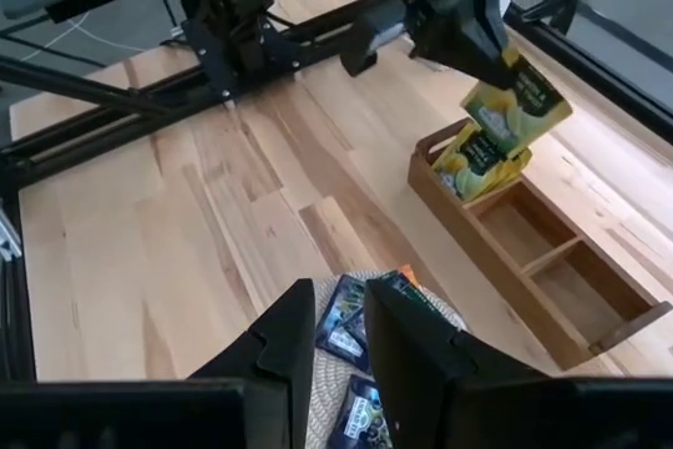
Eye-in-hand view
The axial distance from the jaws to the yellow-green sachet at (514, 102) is 22.5cm.
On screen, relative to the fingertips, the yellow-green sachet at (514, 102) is higher.
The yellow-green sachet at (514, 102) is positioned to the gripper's right.
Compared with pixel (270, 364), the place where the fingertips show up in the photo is higher.
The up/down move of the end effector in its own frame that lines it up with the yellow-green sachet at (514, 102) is 3.5cm up.
